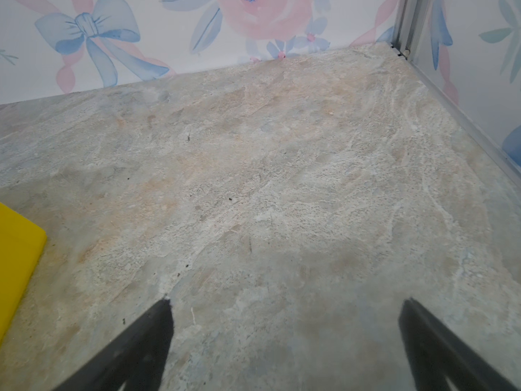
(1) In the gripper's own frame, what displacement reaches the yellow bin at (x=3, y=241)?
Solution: Shift 0.216 metres to the left, 0.038 metres down and 0.083 metres forward.
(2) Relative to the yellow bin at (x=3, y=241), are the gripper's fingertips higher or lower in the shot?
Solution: The gripper's fingertips are lower in the shot.
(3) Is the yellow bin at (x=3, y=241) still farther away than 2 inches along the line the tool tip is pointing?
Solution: Yes
